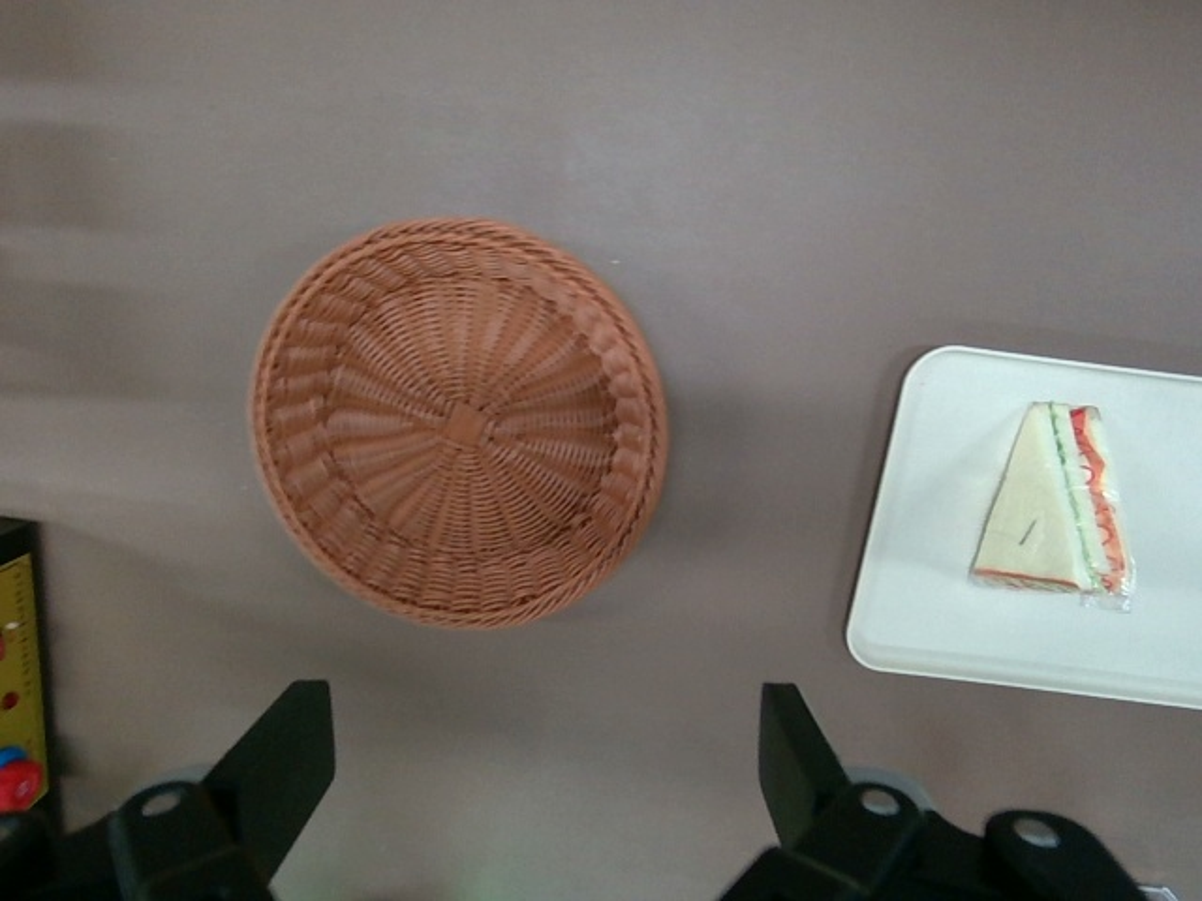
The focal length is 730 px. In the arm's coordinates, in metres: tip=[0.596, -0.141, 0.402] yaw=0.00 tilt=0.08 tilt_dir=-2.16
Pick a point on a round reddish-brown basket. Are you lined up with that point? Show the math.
Round reddish-brown basket: at (457, 404)
Where the gripper would land: (608, 412)
Gap right in the image ≈ -0.112 m
Gap up in the image ≈ 0.006 m
Image right, in the arm's axes = (cos(yaw), sin(yaw)) = (cos(0.00), sin(0.00)) = (1.000, 0.000)
Image up, in the arm's axes = (-sin(yaw), cos(yaw)) = (0.000, 1.000)
Move = gap right · image right + gap up · image up = -0.112 · (1.000, 0.000) + 0.006 · (0.000, 1.000) = (-0.112, 0.006) m
Goal = tip + move = (0.596, -0.141) + (-0.112, 0.006) = (0.484, -0.135) m
Length of the move = √((-0.112)² + 0.006²) = 0.112 m
Lined up (within 0.02 m)? 0.112 ≥ 0.02, so no
